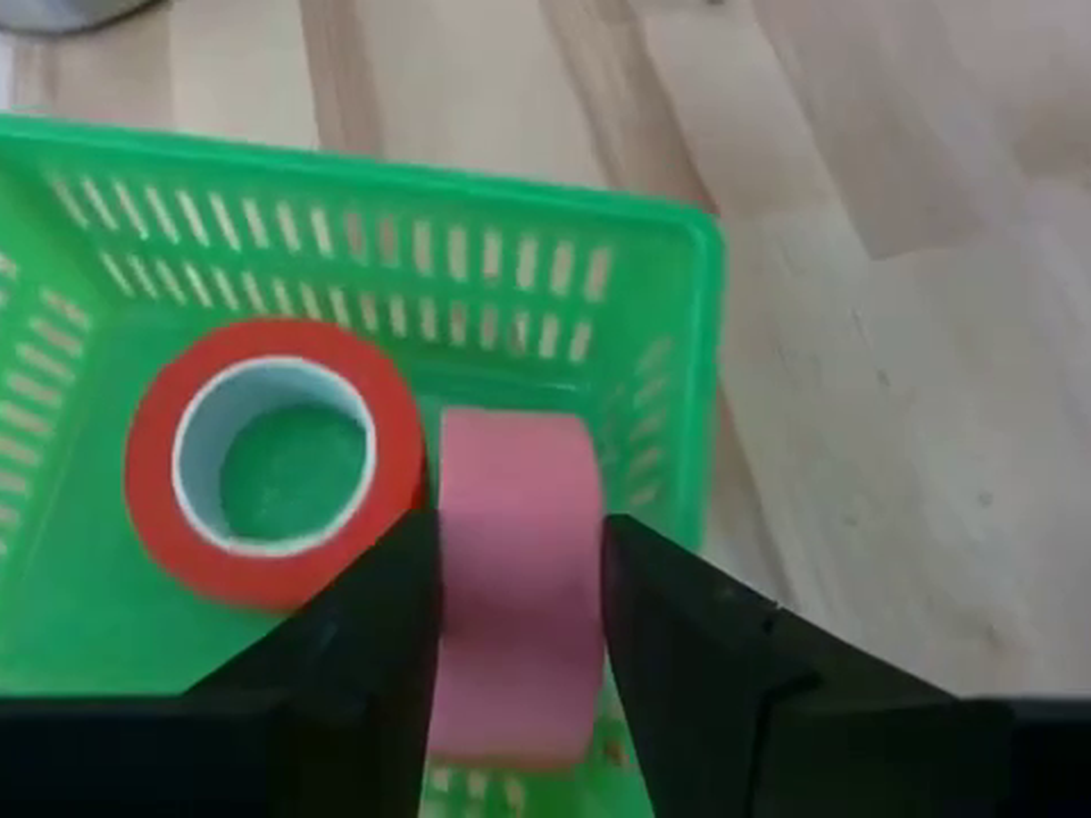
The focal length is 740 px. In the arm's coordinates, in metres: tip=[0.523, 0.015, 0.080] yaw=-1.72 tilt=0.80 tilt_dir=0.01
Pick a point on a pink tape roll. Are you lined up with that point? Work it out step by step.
Pink tape roll: pixel (521, 498)
Spot straight below the gripper: (522, 543)
Offset right in the picture ≈ 0.000 m
Offset up in the picture ≈ 0.005 m
Picture right, in the arm's axes = (cos(yaw), sin(yaw)) = (cos(-1.72), sin(-1.72)) = (-0.149, -0.989)
Picture up, in the arm's axes = (-sin(yaw), cos(yaw)) = (0.989, -0.149)
Move = offset right * picture right + offset up * picture up = 0.000 * (-0.149, -0.989) + 0.005 * (0.989, -0.149) = (0.005, -0.001) m
Target = tip + move = (0.523, 0.015) + (0.005, -0.001) = (0.528, 0.014) m
Length of the move = sqrt(0.005^2 + (-0.001)^2) = 0.005 m
Lined up (within 0.02 m)? 0.005 < 0.02, so yes
